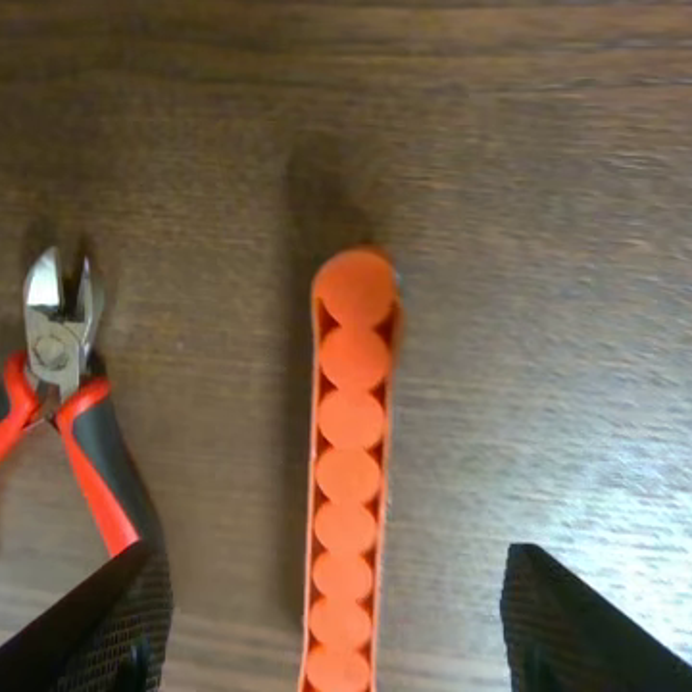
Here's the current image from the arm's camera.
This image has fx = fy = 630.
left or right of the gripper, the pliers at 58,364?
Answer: left
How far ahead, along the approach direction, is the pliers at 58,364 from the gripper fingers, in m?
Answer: 0.052 meters
